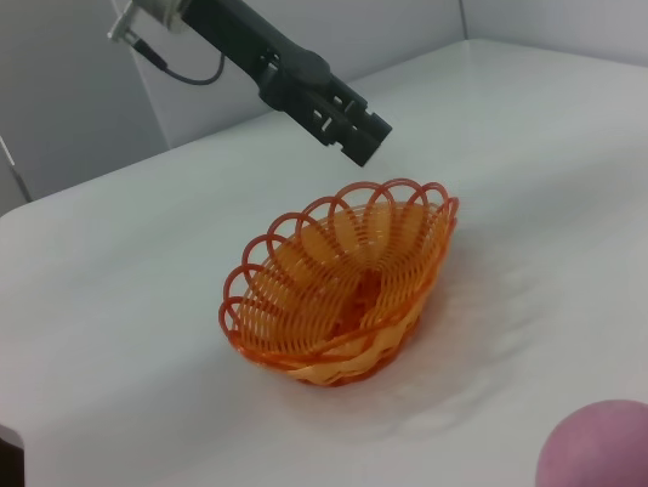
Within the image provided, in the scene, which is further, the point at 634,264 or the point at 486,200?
the point at 486,200

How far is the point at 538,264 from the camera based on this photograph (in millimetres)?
424

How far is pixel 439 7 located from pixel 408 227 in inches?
21.59

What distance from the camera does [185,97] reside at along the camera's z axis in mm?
842

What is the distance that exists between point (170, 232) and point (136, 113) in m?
0.58

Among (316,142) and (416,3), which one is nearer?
(316,142)

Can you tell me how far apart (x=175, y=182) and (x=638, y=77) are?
1.431 ft

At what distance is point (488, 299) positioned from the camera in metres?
0.41

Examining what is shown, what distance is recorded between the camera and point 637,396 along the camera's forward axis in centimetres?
31.5

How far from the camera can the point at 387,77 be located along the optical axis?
867 mm

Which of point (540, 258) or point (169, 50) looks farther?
point (169, 50)

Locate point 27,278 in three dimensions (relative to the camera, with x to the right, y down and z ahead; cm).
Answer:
(-24.6, 2.9, 60.9)

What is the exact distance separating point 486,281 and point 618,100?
275 millimetres

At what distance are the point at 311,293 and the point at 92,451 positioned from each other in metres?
0.14

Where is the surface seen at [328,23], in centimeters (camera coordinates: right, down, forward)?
(0.5, -25.7, 85.9)

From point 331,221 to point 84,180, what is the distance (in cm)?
82.2

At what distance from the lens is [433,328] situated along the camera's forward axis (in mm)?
396

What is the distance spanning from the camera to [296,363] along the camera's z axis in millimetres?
344

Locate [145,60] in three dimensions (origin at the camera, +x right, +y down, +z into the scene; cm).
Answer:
(-20.0, -20.5, 82.1)

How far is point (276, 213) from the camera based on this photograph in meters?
0.59

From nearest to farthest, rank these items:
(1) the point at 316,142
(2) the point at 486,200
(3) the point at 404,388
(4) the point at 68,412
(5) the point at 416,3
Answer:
(3) the point at 404,388 → (4) the point at 68,412 → (2) the point at 486,200 → (1) the point at 316,142 → (5) the point at 416,3

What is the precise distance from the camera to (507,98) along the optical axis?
68.5cm

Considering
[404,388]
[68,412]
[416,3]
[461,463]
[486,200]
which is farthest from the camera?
[416,3]
